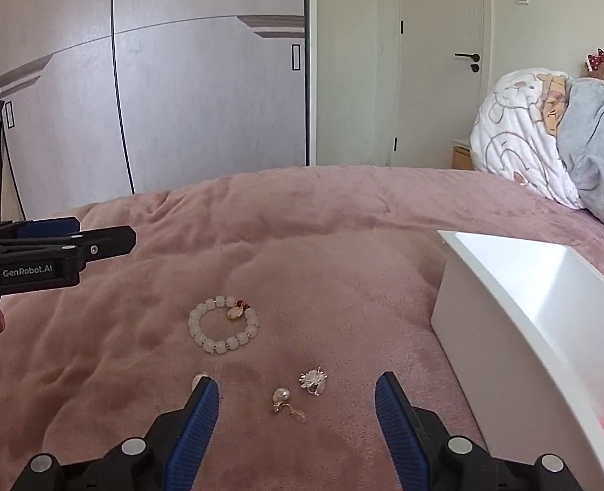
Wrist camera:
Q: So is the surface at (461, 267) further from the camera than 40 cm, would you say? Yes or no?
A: no
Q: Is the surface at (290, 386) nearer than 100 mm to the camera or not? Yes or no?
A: no
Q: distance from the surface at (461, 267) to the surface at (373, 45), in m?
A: 2.411 m
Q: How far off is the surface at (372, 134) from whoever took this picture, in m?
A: 2.449 m
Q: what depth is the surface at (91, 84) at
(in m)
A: 1.196 m
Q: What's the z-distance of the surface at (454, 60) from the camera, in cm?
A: 166.0 cm
